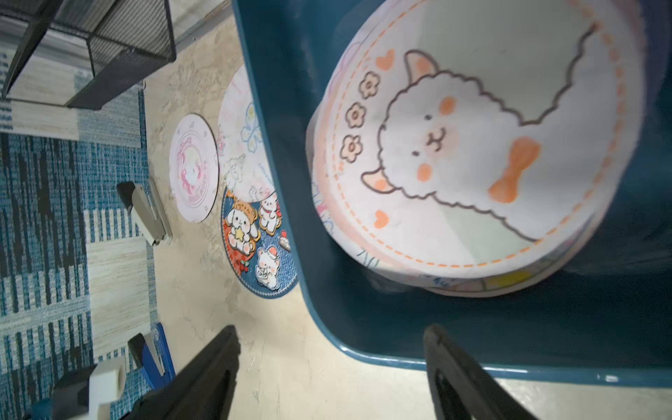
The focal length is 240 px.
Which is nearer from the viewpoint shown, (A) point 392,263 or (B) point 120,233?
(A) point 392,263

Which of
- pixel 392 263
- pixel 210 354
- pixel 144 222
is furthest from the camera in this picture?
pixel 144 222

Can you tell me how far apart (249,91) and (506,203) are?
0.323 meters

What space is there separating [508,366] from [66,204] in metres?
0.767

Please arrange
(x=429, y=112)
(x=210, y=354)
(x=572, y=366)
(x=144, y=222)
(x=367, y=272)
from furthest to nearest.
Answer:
(x=144, y=222), (x=367, y=272), (x=429, y=112), (x=572, y=366), (x=210, y=354)

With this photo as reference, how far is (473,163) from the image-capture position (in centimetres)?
14.5

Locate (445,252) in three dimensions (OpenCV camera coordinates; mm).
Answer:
(78, 28, 162)

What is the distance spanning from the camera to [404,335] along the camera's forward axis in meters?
0.167

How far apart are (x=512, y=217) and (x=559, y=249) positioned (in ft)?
0.109

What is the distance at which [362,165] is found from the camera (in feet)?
0.620

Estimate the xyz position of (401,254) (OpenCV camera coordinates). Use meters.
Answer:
(0.054, 0.033, 0.181)

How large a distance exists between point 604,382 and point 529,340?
2.9cm

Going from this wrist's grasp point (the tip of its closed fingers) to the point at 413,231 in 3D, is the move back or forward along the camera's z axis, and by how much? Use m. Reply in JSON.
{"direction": "forward", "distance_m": 0.077}

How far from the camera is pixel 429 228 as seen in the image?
0.164 metres

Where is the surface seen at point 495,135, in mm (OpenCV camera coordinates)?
(96, -40, 137)

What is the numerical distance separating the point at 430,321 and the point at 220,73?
413 mm

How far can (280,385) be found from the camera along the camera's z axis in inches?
13.01

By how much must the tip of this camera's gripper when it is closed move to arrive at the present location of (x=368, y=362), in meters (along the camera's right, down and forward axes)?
(0.024, 0.045, 0.062)

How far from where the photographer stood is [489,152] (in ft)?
0.458

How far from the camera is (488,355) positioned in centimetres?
12.4

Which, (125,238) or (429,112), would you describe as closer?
(429,112)

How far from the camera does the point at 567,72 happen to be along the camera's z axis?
118 millimetres

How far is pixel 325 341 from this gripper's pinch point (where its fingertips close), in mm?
207

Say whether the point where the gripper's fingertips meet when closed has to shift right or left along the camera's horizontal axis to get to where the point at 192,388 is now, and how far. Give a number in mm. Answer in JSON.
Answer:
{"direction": "left", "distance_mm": 40}

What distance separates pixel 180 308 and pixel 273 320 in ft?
0.977

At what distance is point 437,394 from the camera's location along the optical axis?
8.5 cm

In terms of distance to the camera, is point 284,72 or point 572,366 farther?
point 284,72
